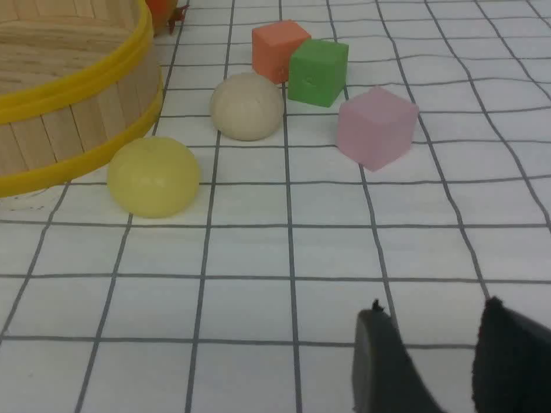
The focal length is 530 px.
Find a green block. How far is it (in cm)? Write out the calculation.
Location: (318, 65)
Edge pixels: (314, 104), (321, 40)
Size in the image = √((321 - 314)² + (104 - 40)²) = 64 px
Actual size ≈ 4.7 cm
Distance from the camera = focal length × actual size / size in the image = 530 × 4.7 / 64 = 38.9 cm
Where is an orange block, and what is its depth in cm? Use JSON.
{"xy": [279, 37], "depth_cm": 41.1}
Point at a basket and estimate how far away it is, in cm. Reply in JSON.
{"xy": [29, 97], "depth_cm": 30.6}
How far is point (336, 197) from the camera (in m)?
0.322
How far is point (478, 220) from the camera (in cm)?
30.2
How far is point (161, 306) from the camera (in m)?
0.272
